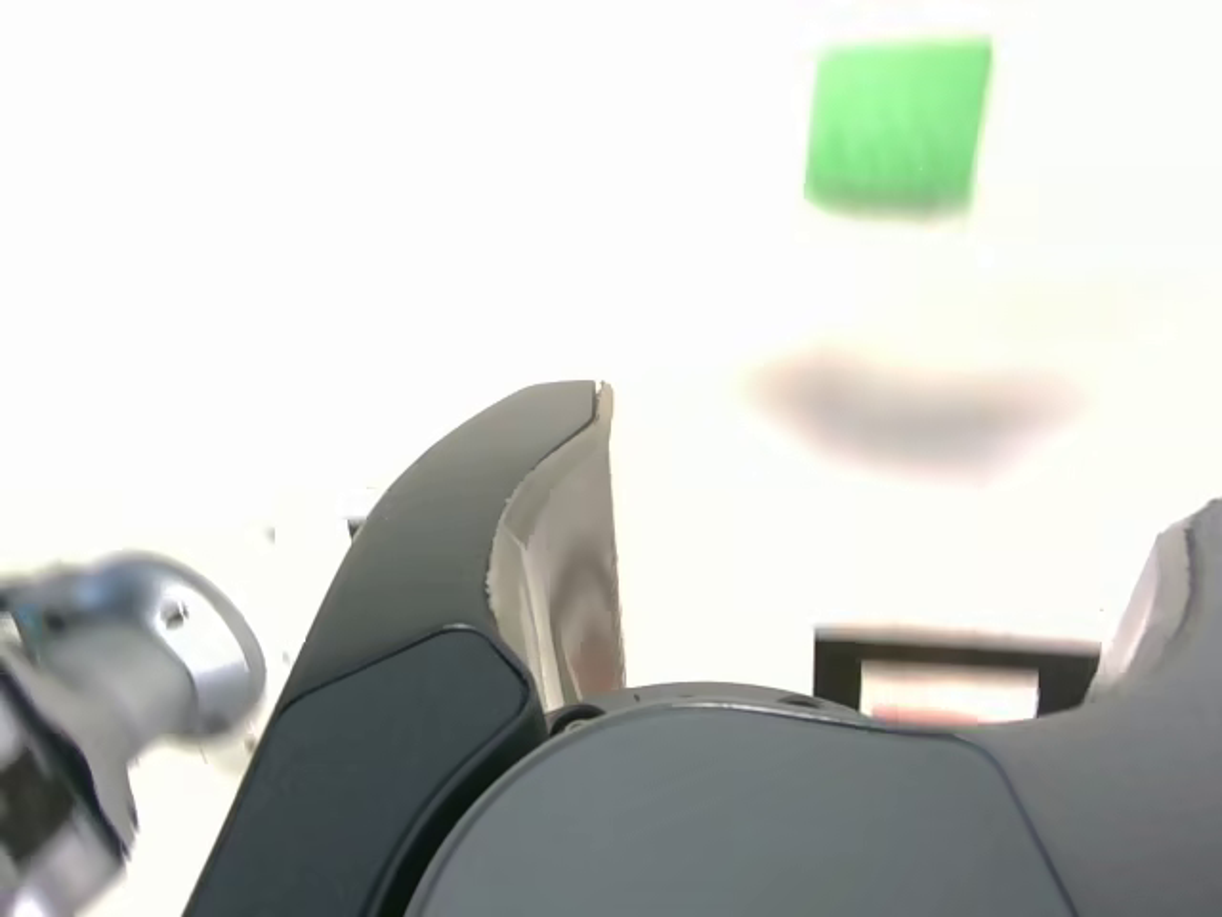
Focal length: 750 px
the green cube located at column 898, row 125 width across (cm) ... 4.7
